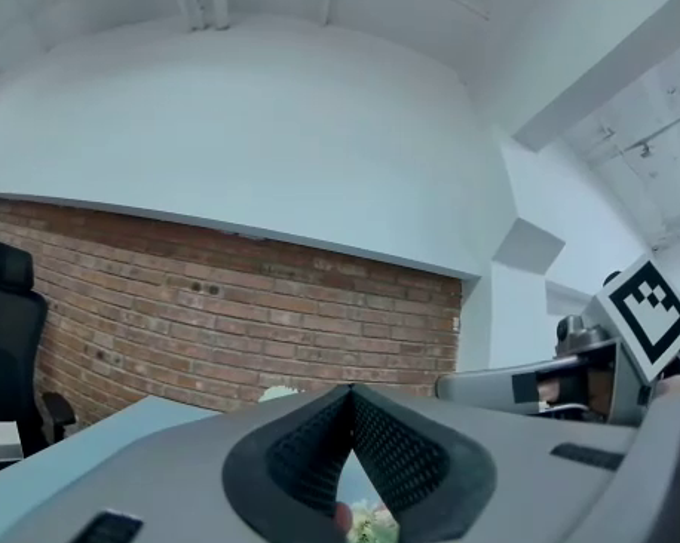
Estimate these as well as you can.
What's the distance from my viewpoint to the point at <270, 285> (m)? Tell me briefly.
About 0.84 meters.
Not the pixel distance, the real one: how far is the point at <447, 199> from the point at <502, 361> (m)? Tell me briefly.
Close to 0.74 meters.
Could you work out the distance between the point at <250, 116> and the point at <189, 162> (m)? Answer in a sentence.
They're about 0.33 meters apart.
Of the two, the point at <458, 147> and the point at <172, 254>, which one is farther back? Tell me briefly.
Looks like the point at <458, 147>.
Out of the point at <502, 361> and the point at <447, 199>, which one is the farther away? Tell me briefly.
The point at <447, 199>, by depth.
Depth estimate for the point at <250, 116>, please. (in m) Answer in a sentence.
I'd estimate 0.83 meters.
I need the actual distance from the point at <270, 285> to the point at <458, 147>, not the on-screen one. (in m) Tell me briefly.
Roughly 1.17 meters.
